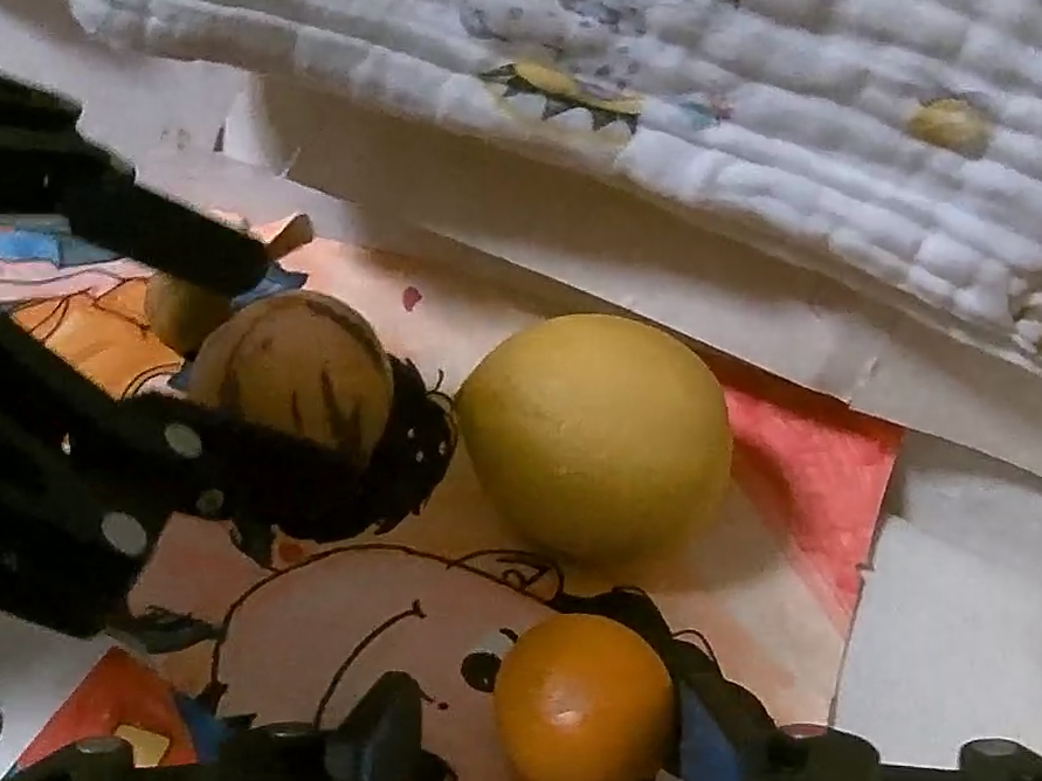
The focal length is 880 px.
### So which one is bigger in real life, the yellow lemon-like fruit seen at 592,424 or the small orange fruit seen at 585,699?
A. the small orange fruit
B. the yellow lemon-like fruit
B. the yellow lemon-like fruit

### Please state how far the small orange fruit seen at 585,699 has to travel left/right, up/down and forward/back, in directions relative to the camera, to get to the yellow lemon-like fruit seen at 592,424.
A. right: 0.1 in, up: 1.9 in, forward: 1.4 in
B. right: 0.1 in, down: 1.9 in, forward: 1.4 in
A. right: 0.1 in, up: 1.9 in, forward: 1.4 in

